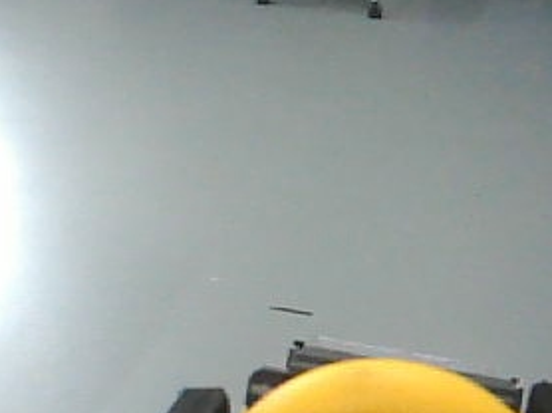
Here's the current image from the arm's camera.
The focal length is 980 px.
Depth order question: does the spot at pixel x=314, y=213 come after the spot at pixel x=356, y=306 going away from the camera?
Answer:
yep
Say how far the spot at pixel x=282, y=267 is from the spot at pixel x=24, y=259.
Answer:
about 0.55 m
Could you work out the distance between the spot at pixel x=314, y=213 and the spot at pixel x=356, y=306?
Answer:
about 0.40 m
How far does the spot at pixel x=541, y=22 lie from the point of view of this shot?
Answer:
about 3.54 m
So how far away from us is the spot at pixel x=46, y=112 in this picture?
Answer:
about 2.88 m
